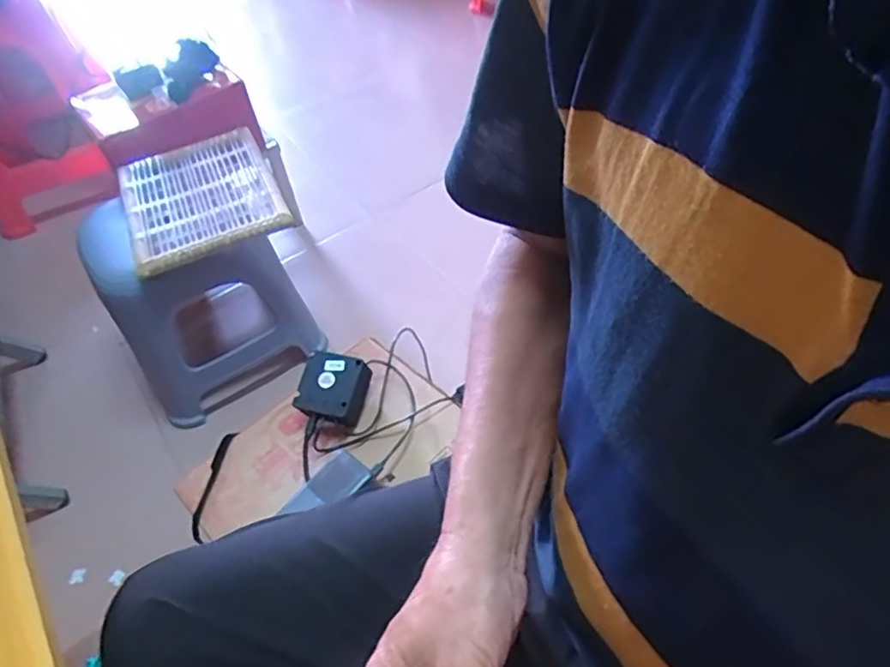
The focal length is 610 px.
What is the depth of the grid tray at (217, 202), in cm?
96.3
